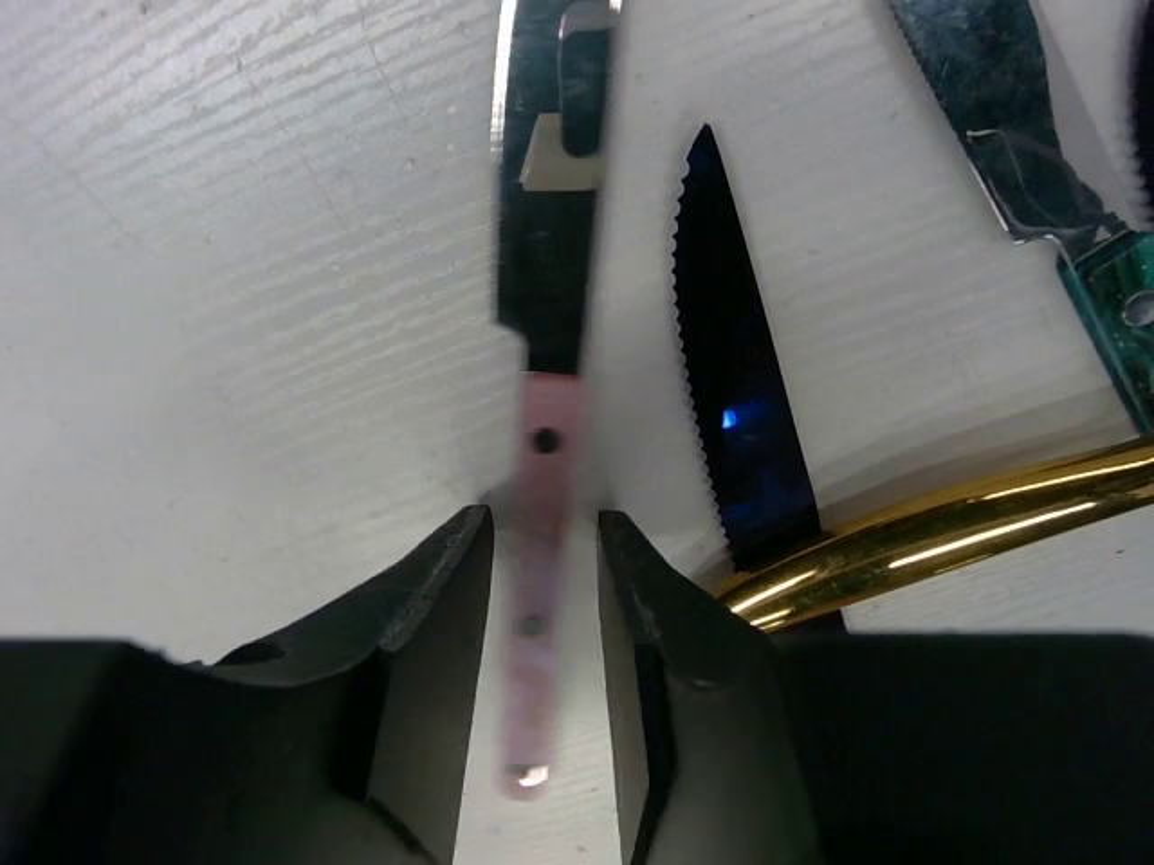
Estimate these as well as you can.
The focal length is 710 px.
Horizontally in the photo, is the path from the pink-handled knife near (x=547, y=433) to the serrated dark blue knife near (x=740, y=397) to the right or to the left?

right

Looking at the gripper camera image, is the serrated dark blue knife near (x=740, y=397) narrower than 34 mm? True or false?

true

